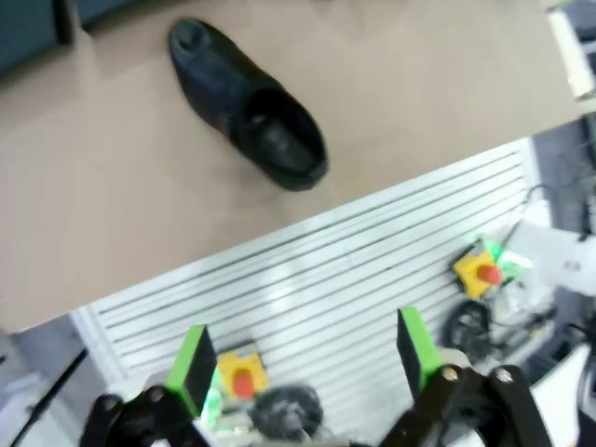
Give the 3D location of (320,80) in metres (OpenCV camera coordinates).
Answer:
(0.027, -0.201, 0.426)

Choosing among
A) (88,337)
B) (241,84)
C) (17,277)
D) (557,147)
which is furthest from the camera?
(557,147)

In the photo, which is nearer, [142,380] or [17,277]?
[17,277]

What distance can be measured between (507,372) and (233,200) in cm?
37.7

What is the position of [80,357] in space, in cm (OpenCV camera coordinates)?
(-63.2, 36.6, 77.8)

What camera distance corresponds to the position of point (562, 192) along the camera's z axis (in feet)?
5.435

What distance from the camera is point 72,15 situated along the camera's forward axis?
13.08 inches

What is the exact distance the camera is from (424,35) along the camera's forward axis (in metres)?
0.448

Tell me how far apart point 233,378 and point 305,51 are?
51.5 centimetres

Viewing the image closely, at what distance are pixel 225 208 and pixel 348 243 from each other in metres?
0.265

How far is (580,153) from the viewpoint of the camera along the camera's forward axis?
1.667 m

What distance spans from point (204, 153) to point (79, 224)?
197 millimetres

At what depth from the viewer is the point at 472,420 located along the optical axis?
0.287 feet

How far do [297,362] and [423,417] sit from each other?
585 millimetres

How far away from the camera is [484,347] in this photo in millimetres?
669

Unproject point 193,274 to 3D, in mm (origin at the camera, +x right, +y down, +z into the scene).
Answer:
(-185, 77, 561)

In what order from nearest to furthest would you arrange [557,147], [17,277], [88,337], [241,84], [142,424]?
1. [142,424]
2. [241,84]
3. [17,277]
4. [88,337]
5. [557,147]

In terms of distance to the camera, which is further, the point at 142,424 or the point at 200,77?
the point at 200,77

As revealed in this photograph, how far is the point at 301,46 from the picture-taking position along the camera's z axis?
0.415 m

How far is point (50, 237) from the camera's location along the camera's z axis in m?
0.376

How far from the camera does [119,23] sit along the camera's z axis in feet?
1.177

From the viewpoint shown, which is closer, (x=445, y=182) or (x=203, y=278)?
(x=203, y=278)

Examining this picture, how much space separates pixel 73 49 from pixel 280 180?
14.11 inches
